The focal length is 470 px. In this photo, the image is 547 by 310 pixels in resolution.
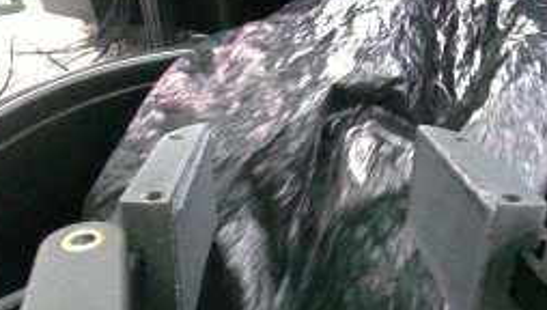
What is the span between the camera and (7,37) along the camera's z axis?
2.07m

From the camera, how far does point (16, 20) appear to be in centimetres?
224.8

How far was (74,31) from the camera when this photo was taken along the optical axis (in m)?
2.19

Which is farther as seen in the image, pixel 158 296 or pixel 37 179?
pixel 37 179

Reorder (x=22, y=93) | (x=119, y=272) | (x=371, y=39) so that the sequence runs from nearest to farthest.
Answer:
(x=119, y=272), (x=371, y=39), (x=22, y=93)

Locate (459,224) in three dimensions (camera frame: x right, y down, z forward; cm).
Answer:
(3.6, 1.4, 8.9)

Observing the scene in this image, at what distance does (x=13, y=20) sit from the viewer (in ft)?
7.36

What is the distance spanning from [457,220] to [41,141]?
191 mm

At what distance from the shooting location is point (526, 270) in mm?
77

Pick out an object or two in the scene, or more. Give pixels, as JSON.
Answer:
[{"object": "bag", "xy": [337, 100]}]

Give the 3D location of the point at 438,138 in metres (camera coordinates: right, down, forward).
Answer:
(0.037, -0.004, 0.103)

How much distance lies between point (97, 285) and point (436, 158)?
0.07m

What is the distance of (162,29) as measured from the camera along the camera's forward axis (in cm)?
176.7

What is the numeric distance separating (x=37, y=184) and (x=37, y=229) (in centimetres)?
2.2

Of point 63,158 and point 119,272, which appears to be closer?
point 119,272

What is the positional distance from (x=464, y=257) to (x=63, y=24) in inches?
96.76

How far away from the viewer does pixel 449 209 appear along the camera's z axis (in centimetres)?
9.3

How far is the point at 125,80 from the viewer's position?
23.5 centimetres
